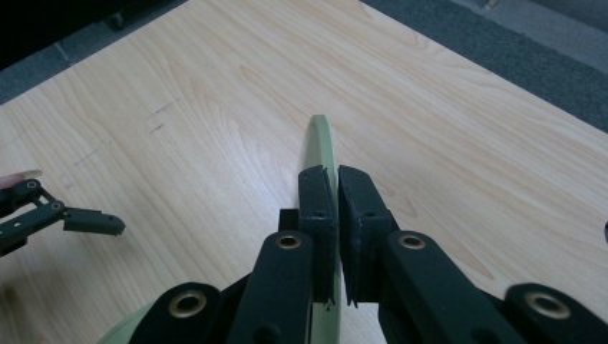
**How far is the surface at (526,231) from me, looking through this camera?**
25.1 cm.

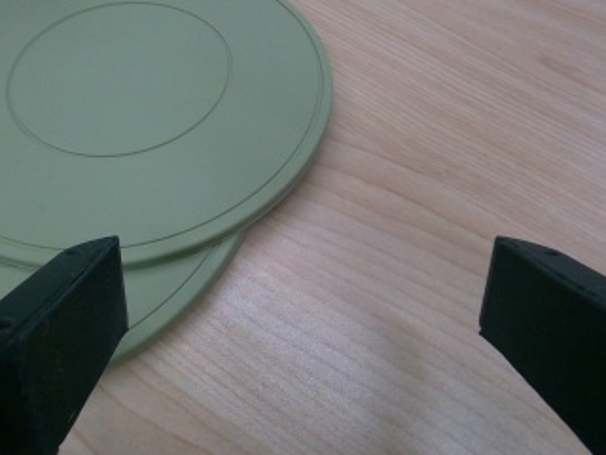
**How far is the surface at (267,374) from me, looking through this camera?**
12.1 cm.

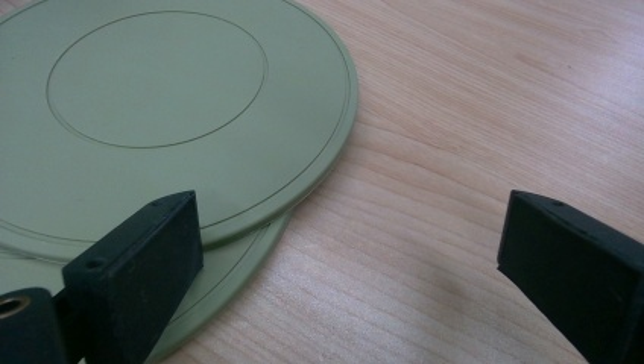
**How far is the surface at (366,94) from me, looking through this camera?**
16.0 cm.

